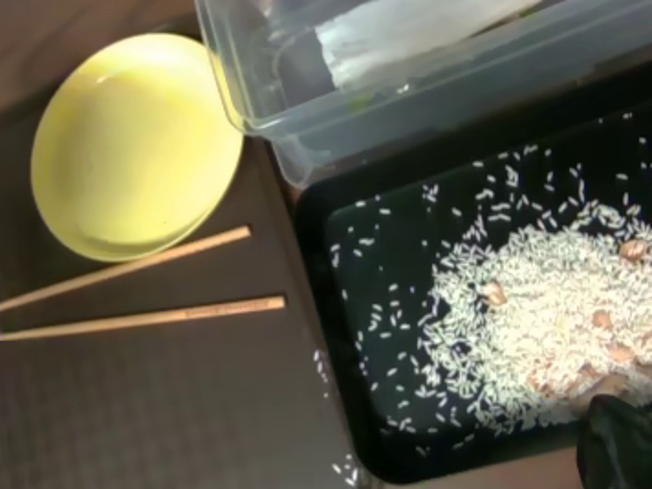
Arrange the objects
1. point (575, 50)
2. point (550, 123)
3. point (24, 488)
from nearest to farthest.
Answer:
point (575, 50) < point (550, 123) < point (24, 488)

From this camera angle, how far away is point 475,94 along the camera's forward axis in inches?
14.13

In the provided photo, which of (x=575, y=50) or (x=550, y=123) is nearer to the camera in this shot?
(x=575, y=50)

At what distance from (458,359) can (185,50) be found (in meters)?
0.311

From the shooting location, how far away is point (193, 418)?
1.337ft

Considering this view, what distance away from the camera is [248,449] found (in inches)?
15.48

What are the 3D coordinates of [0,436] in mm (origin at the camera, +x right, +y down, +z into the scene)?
(-251, 148, 441)

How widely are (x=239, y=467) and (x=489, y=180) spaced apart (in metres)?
0.250

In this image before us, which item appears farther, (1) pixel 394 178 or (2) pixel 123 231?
(2) pixel 123 231

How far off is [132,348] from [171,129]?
17.3 cm

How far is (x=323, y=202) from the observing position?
1.319 feet

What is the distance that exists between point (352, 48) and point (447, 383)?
0.769 ft

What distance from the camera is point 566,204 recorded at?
379 mm

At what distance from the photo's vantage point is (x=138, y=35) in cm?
49.2

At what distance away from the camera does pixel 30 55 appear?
51.9 cm

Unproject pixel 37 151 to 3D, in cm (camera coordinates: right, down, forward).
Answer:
(-23.7, -7.7, 46.7)

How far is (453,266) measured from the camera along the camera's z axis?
15.22 inches

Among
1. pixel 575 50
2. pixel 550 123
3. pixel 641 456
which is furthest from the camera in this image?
pixel 550 123

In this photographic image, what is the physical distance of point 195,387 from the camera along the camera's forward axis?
412mm

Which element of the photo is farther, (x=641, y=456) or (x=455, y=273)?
(x=455, y=273)

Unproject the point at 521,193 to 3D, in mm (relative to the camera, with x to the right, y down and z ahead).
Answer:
(123, -33, 387)

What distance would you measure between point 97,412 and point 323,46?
1.032 feet

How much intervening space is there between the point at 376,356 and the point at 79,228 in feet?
0.833
